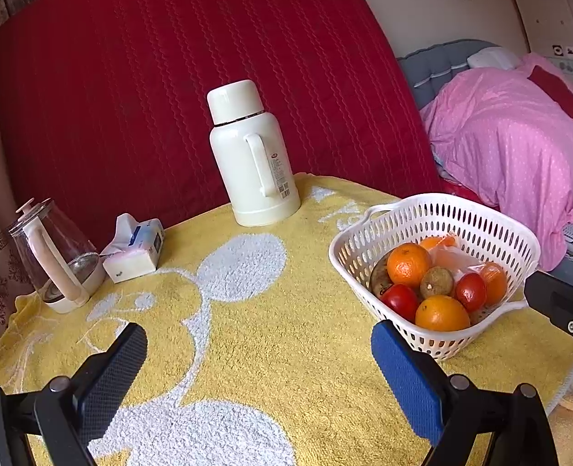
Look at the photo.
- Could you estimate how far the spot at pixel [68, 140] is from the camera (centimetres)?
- About 76.5 centimetres.
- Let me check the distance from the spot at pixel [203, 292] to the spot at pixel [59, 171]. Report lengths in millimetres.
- About 907 millimetres.
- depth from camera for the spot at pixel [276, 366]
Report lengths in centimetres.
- 22.7 centimetres or so.
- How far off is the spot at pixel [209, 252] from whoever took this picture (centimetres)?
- About 44.0 centimetres.
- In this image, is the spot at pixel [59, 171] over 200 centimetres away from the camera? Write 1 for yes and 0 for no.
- 0
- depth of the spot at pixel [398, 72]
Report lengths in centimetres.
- Depth: 105.2 centimetres.
